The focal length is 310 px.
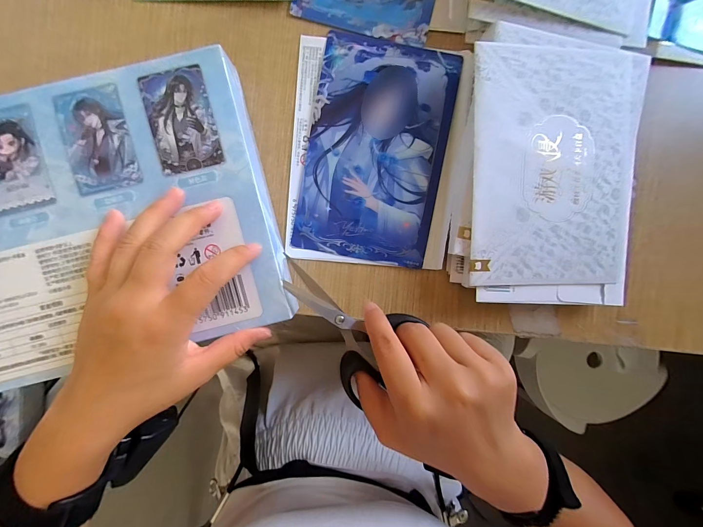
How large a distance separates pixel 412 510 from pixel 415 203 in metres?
0.231

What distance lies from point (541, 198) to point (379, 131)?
0.134 metres

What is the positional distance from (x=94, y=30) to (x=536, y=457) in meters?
0.453

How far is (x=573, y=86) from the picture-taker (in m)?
0.229

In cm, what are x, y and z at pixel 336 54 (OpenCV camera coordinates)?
(-1.2, -16.6, 24.3)

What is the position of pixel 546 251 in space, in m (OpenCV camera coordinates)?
(0.149, -0.010, 0.234)

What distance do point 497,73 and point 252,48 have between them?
188 millimetres

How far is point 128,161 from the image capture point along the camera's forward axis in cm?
20.3

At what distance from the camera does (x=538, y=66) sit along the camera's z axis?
22.7 cm

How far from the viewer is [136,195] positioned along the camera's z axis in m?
0.205

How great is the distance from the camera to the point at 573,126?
23.0 cm

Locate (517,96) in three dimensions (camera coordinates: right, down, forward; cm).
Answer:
(12.2, -12.3, 22.5)

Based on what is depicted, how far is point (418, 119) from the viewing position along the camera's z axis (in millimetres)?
246

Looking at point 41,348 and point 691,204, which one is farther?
point 691,204

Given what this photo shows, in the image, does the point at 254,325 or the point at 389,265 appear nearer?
the point at 254,325

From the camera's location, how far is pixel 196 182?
20.6 cm

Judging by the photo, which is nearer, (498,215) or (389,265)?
(498,215)

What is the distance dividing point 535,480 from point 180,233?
27.8cm

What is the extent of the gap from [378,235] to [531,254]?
0.118 meters

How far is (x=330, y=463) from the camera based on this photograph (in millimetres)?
326

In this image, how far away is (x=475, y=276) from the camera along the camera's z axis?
0.233 metres
